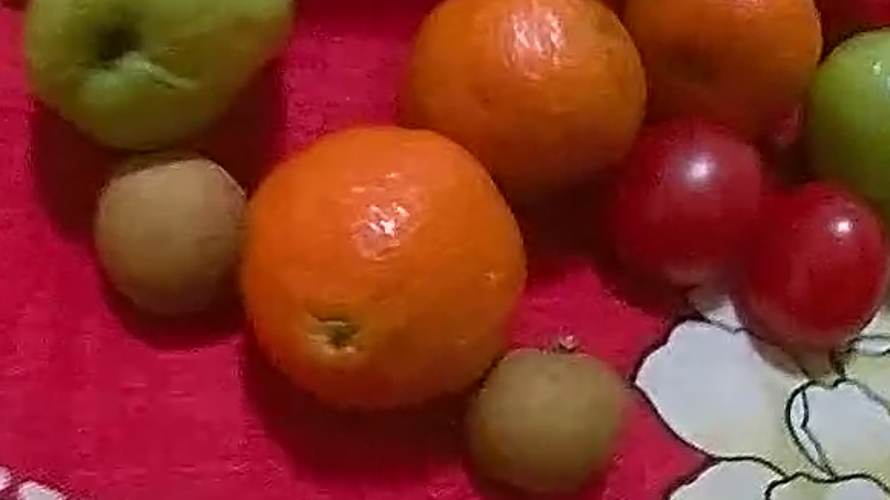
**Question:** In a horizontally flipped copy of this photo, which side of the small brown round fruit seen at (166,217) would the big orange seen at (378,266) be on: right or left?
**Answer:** left

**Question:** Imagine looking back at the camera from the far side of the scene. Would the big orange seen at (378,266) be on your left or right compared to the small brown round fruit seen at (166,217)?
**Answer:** left

